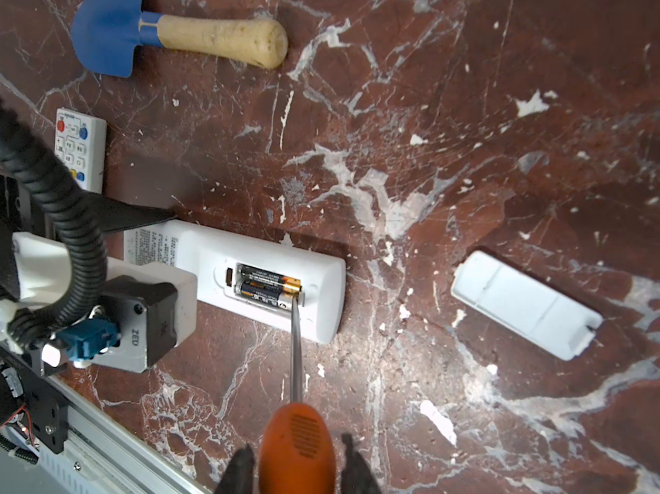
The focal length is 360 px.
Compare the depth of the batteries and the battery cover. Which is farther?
The batteries
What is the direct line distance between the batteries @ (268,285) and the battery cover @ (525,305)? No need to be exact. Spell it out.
Thirteen centimetres
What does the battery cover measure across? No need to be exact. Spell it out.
Three centimetres
